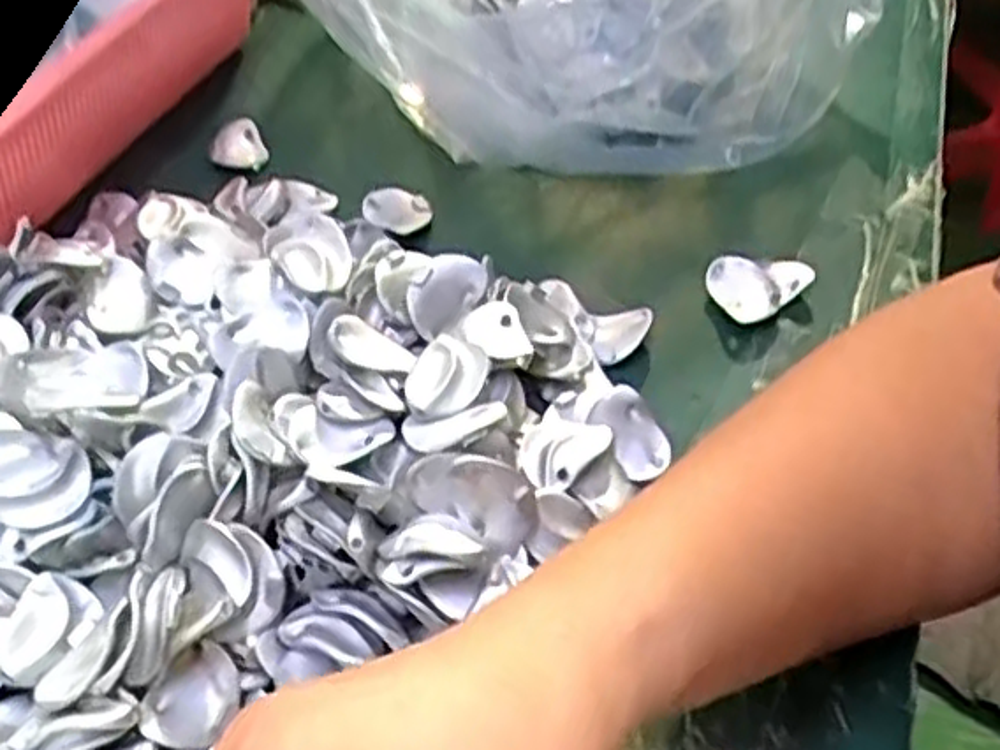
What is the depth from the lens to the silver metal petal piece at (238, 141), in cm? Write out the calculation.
Opposite edges: (208, 153), (269, 153)
Actual span across the line of sight ≈ 3.0 cm
Span in pixels = 269 - 208 = 61 px
Focal length ≈ 1020 px
Distance from the camera = focal length × actual span / span in pixels = 1020 × 3.0 / 61 = 50.2 cm
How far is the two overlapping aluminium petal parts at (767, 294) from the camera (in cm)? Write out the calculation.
Opposite edges: (705, 273), (813, 282)
Actual span across the line of sight ≈ 4.6 cm
Span in pixels = √((813 - 705)² + (282 - 273)²) = 108 px
Distance from the camera = focal length × actual span / span in pixels = 1020 × 4.6 / 108 = 43.4 cm
